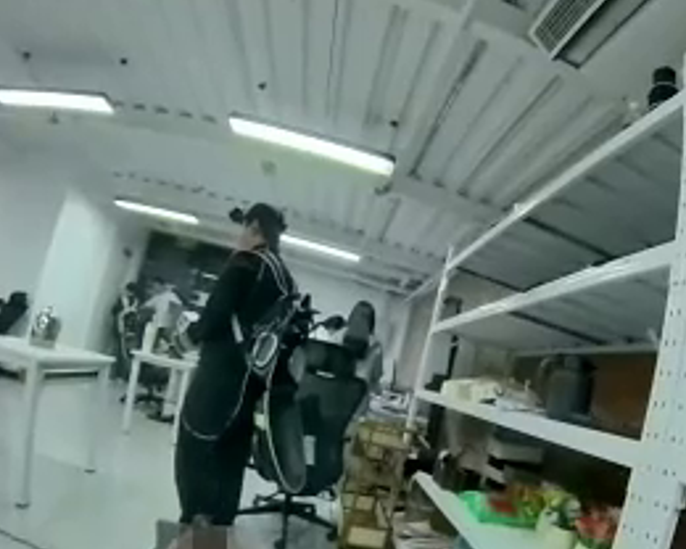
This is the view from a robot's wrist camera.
[INFO] point (317,83) camera range: 2.9 m
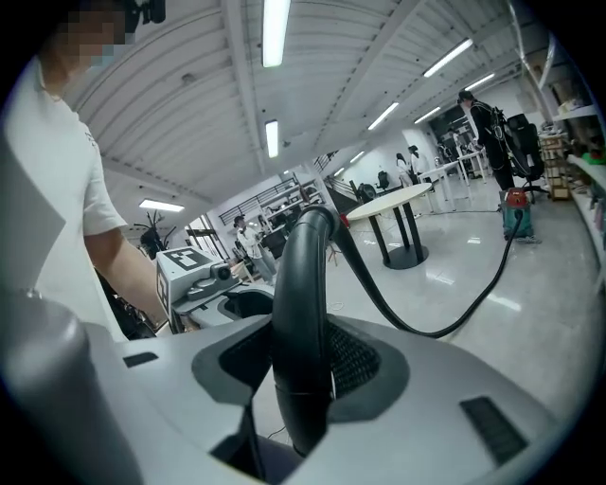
[INFO] point (212,149) camera range: 2.1 m
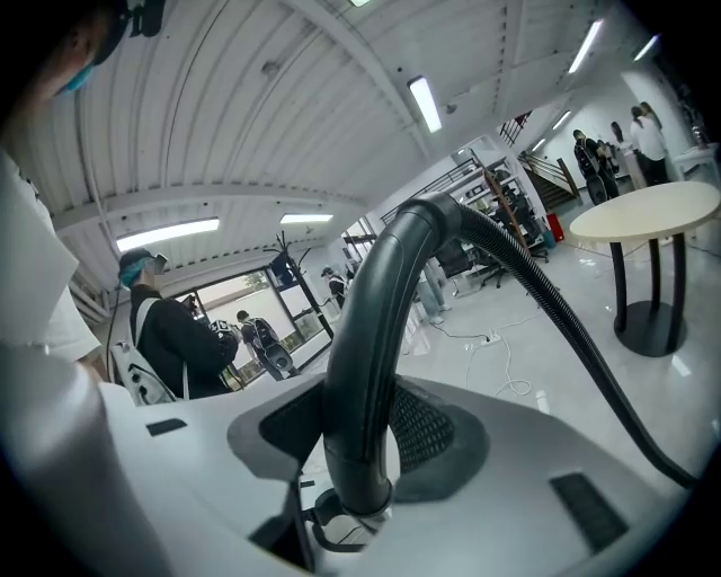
[INFO] point (382,148) camera range: 2.3 m
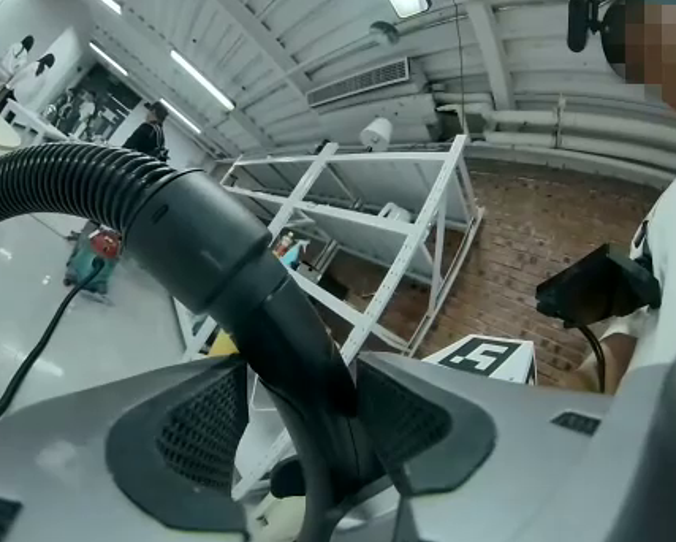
[INFO] point (521,200) camera range: 1.4 m
